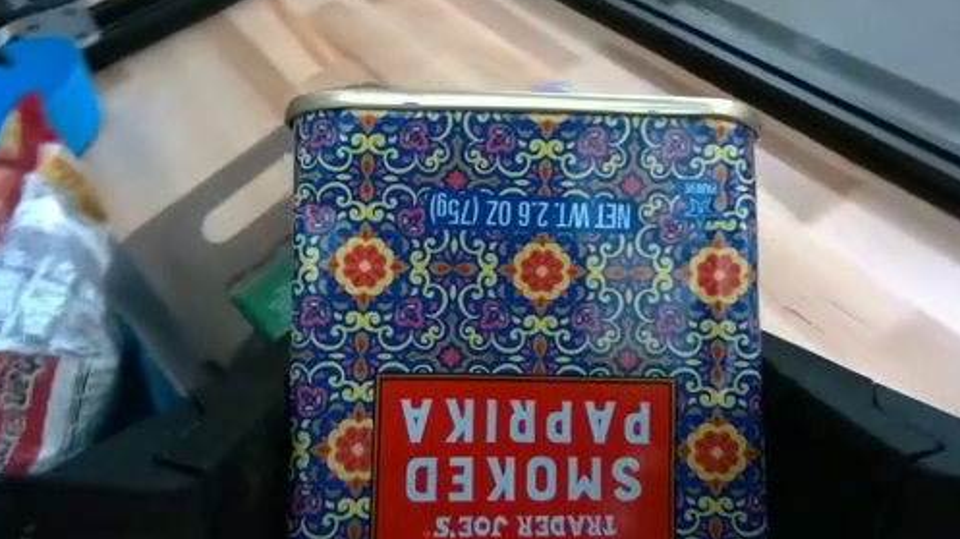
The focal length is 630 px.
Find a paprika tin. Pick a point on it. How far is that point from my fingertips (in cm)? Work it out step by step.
Where the fingertips would meet: at (527, 349), depth ≈ 10.9 cm
Paprika tin: at (524, 348), depth ≈ 7.8 cm
Forward = object depth − fingertip depth = 7.8 − 10.9 = -3.1 cm
Right of the fingertips ≈ -0.3 cm
Down from the fingertips ≈ -0.5 cm
Straight-line distance = √(forward² + right² + down²) = √((-3.1)² + (-0.3)² + (-0.5)²) = 3.2 cm
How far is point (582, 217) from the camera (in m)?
0.08
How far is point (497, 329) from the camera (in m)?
0.08
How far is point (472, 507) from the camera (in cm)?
7.6
